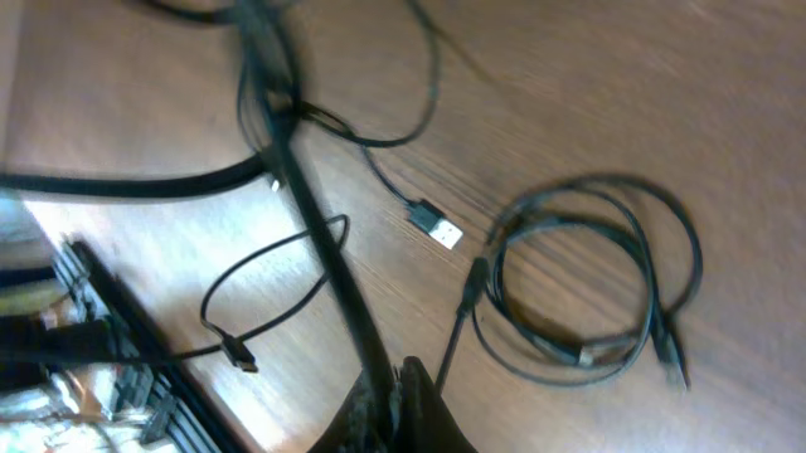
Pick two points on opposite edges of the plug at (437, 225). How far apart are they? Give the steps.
Actual size ~ 4.5 cm
Edges: (410, 205), (458, 241)
Apparent size = sqrt((458 - 410)**2 + (241 - 205)**2) = 60 px
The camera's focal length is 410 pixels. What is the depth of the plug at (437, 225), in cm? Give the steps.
Distance = focal length * actual size / apparent size = 410 * 4.5 / 60 = 30.8 cm
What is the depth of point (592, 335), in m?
0.243
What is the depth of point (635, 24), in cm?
22.7
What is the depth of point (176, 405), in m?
0.449
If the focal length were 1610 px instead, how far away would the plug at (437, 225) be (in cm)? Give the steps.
Distance = focal length * actual size / apparent size = 1610 * 4.5 / 60 = 120.8 cm
